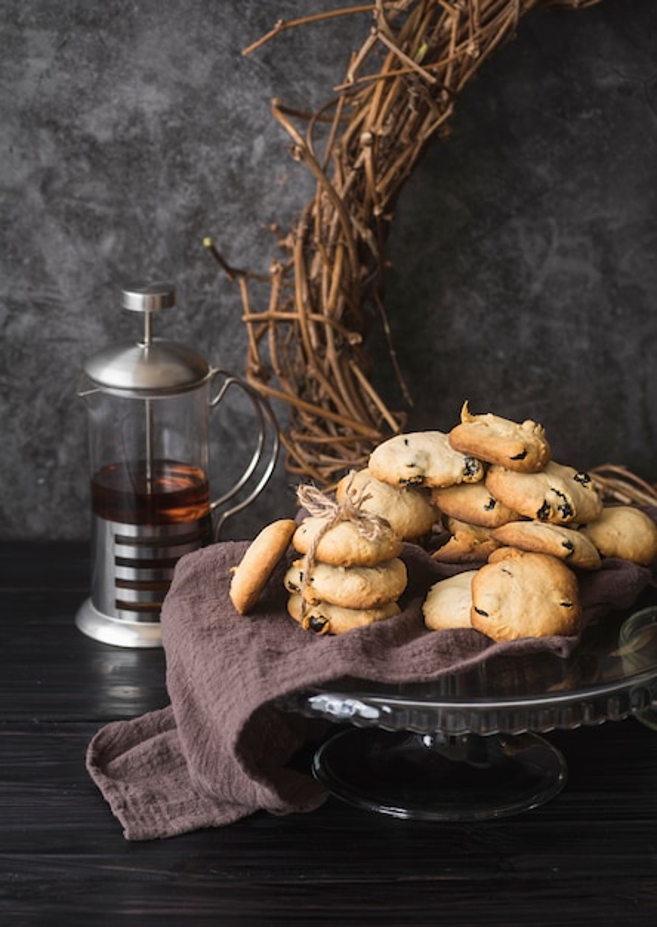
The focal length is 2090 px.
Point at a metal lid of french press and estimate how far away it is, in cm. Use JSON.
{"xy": [147, 353], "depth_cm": 125.1}
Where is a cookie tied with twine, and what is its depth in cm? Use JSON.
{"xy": [341, 538], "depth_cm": 105.1}
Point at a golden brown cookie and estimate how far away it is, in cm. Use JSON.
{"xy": [348, 584], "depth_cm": 105.2}
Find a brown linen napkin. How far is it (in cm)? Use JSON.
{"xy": [265, 667], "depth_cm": 103.0}
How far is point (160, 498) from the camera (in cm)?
126.7
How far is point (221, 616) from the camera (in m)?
1.08
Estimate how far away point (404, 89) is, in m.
1.26
